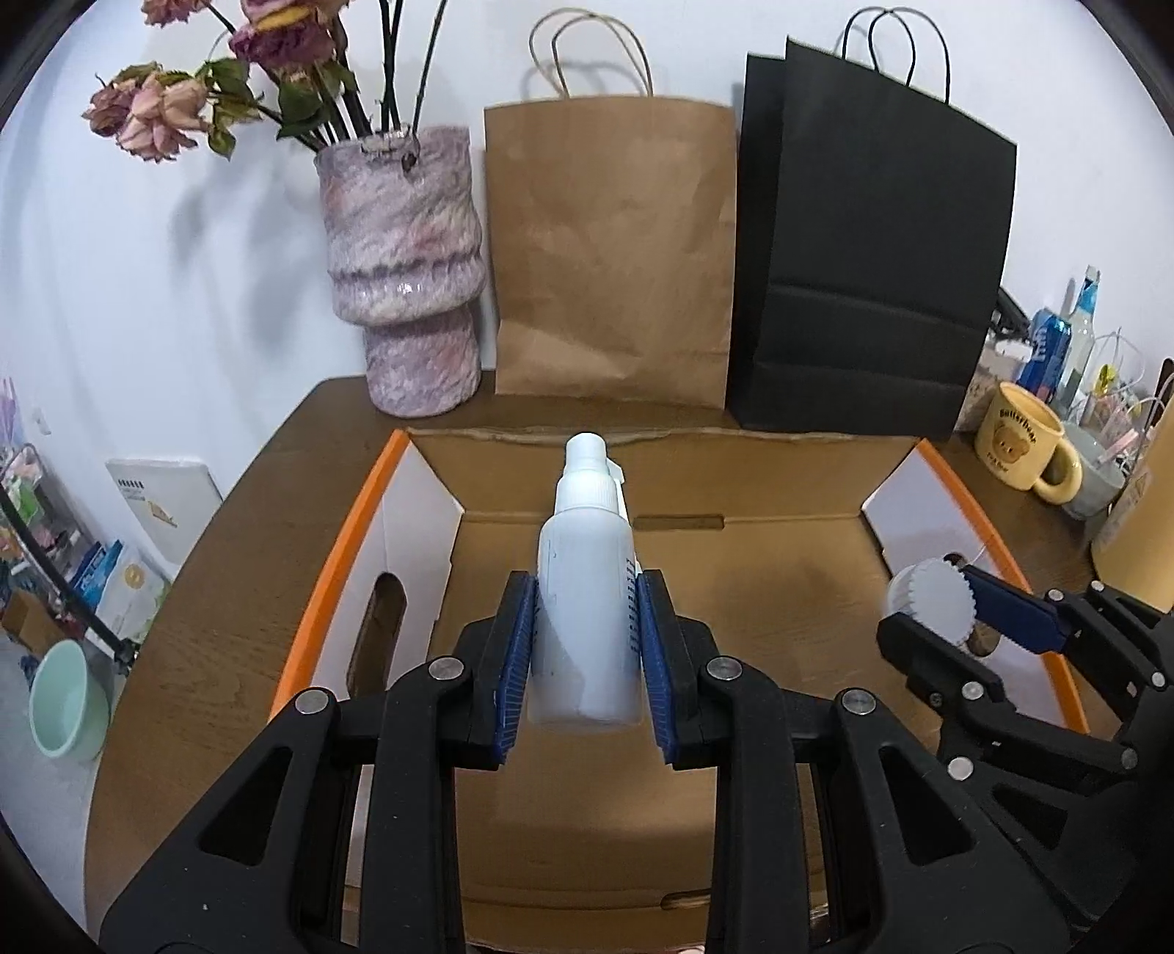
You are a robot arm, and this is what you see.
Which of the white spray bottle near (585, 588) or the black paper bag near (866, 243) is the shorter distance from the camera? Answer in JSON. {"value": "white spray bottle"}
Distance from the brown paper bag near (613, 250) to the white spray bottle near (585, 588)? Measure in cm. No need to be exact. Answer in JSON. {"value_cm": 29}
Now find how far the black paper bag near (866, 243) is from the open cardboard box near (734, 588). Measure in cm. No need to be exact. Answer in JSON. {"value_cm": 27}
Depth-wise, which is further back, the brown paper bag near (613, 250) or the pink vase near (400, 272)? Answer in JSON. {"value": "brown paper bag"}
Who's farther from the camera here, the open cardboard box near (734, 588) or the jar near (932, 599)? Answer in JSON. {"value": "open cardboard box"}
